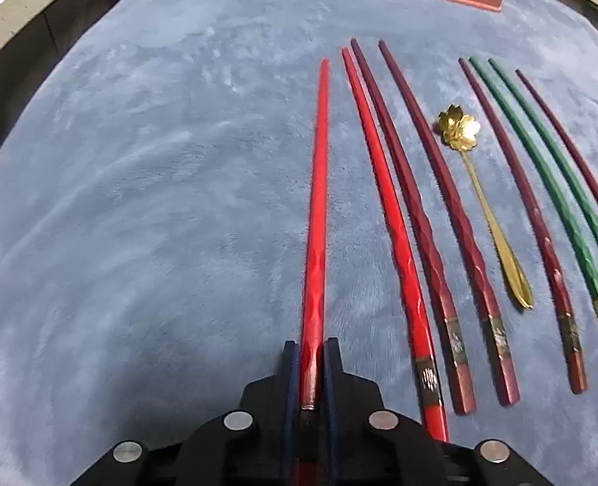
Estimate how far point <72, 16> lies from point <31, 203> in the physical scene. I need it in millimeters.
Around 297 millimeters.
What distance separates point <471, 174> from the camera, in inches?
Around 7.0 inches.
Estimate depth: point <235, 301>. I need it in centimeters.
Around 13.9 centimeters.
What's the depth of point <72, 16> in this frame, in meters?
Around 0.292 meters.
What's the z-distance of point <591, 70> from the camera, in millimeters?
Around 285 millimeters.
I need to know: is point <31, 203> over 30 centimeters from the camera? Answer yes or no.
No.
